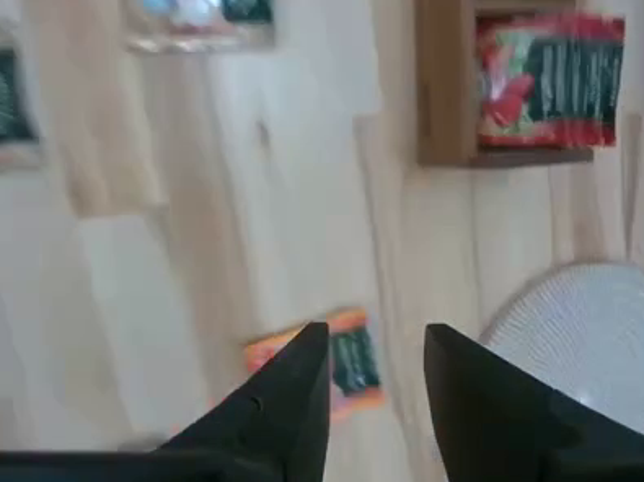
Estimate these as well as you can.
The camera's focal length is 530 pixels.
Assuming the lens faces north, is the orange sachet seen at (354, 360) west or east of the round disc seen at (587, 329)? Answer: west
Which of the image's two halves, left or right, should you print if you want the round disc seen at (587, 329) out of the print? Answer: left
